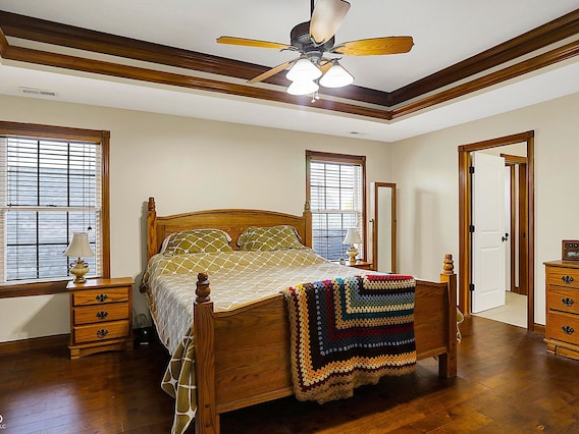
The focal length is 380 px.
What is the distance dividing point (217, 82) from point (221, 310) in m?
2.29

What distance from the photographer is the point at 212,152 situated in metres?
4.46

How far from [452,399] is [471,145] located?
122 inches

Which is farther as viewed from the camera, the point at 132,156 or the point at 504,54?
the point at 132,156

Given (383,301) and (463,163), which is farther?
(463,163)

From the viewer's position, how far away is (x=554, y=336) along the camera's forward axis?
10.7ft

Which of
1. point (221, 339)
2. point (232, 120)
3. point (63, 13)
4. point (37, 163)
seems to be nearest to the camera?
point (221, 339)

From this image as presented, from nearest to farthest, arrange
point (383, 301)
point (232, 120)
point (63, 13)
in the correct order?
1. point (383, 301)
2. point (63, 13)
3. point (232, 120)

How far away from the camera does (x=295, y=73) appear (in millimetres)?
2437

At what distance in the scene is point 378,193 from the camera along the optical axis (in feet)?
17.8

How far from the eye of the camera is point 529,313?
12.8ft

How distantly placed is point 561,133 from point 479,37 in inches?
52.4

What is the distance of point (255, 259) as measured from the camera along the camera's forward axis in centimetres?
393

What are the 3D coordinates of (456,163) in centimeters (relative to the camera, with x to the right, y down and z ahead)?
(208, -67, 473)

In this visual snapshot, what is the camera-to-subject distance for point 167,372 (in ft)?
6.87

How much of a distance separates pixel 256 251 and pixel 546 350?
287 cm

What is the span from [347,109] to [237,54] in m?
1.35

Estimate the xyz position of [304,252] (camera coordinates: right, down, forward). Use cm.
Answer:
(17, 39, 428)

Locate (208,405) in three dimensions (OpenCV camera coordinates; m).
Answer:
(-0.42, 0.98, 2.00)

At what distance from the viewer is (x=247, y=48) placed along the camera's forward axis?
3.41m

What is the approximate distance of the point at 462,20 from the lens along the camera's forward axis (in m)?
2.91

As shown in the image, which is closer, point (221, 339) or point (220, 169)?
point (221, 339)

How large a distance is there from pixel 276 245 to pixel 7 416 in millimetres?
2651
